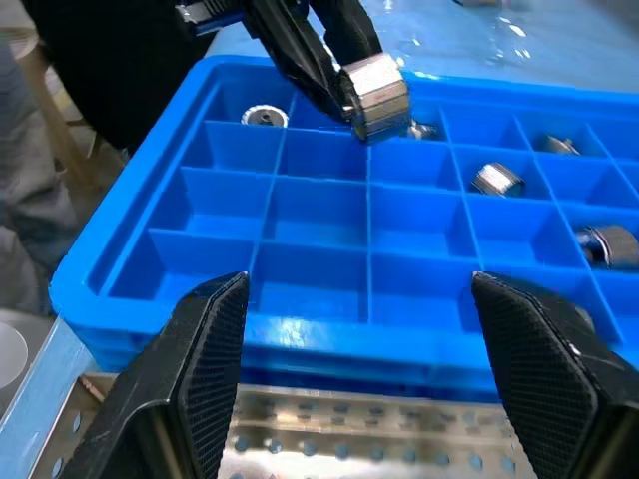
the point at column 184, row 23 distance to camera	17.1cm.
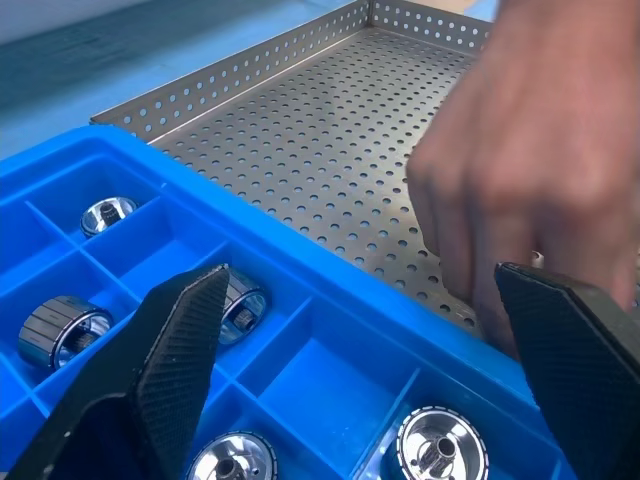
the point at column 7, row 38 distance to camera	43.4cm.
